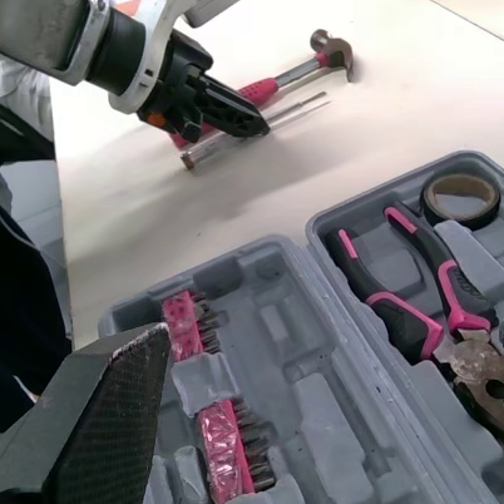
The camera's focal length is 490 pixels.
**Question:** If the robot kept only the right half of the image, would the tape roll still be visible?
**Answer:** Yes.

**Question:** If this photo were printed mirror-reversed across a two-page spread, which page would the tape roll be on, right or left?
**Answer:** Left.

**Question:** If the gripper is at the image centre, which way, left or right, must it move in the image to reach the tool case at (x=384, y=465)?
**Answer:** Right.

